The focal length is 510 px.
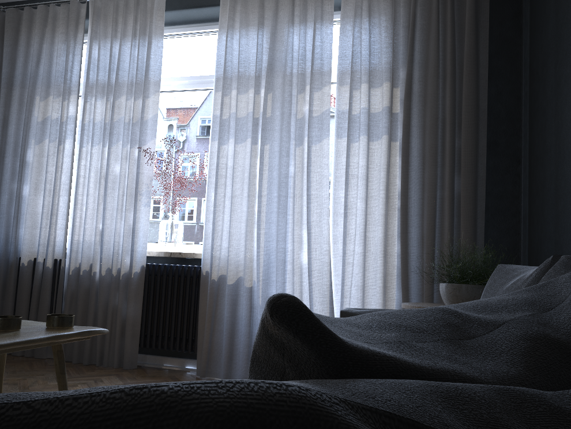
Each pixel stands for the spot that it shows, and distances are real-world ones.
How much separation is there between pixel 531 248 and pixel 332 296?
3.90 feet

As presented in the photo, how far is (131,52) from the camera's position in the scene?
151 inches

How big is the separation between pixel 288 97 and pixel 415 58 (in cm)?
85

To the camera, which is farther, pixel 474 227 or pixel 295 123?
pixel 295 123

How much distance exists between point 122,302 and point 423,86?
2.51 meters

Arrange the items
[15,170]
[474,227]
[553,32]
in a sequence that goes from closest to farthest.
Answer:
[553,32] → [474,227] → [15,170]

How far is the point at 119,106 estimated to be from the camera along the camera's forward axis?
3.84 metres

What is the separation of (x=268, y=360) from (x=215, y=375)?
312 centimetres

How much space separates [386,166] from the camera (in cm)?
326

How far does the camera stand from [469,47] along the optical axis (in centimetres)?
317

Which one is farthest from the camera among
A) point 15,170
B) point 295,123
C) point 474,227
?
point 15,170

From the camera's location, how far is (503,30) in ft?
10.9

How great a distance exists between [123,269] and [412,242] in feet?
6.56

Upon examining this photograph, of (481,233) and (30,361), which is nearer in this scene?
(481,233)

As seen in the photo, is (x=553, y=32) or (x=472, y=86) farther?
(x=472, y=86)

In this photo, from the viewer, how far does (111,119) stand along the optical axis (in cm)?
381

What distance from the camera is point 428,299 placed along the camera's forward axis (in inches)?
120

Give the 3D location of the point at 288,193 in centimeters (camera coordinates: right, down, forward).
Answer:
(2, -14, 338)

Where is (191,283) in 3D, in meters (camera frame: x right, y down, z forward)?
(-0.66, 0.49, 3.59)

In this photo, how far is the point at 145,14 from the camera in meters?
3.88

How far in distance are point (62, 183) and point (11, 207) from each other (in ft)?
1.58

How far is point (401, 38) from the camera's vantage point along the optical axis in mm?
3335

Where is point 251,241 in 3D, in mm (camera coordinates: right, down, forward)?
(-223, 176, 3386)
